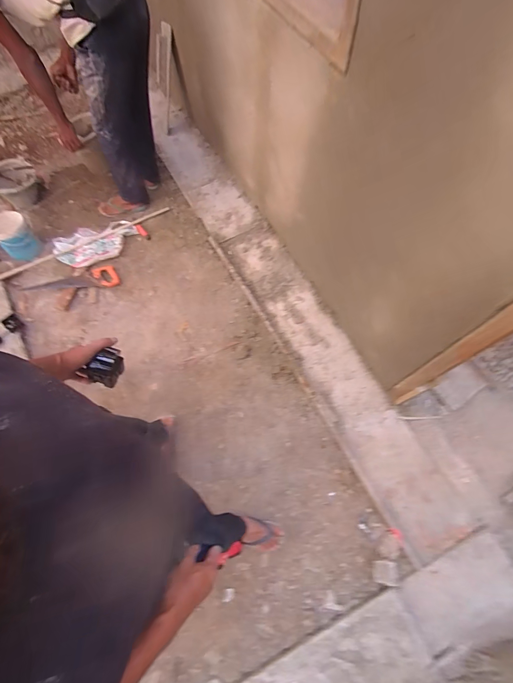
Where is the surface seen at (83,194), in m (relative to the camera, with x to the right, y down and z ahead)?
(-1.026, -0.873, 1.994)

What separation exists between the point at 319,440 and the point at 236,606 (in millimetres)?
673

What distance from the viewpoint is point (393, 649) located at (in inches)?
43.84

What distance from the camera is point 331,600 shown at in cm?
123.4

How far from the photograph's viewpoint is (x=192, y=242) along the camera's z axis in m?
1.81

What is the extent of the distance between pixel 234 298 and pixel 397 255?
0.78m

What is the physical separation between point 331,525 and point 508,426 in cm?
94.4

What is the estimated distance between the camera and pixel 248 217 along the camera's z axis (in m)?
1.83

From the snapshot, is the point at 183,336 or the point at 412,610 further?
the point at 183,336

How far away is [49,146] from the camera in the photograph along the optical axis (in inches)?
85.28

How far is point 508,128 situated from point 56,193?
2.17 m

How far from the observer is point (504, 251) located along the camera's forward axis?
73.9 centimetres

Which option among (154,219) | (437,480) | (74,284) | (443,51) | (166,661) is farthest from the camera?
(154,219)

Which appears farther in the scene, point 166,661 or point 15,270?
point 15,270

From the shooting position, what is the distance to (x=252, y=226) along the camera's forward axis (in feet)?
5.89

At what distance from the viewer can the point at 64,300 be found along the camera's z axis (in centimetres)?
165.4

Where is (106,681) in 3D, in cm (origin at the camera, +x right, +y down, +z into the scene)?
(-9.5, 21.4, 21.2)

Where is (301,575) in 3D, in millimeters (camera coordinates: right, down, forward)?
(170, 882, 1265)

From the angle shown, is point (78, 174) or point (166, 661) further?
point (78, 174)

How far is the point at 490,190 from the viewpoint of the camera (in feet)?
2.39

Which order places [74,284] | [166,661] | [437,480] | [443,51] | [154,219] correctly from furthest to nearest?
[154,219]
[74,284]
[437,480]
[166,661]
[443,51]

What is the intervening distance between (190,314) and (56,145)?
61.81 inches

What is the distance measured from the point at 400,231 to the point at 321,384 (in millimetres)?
695
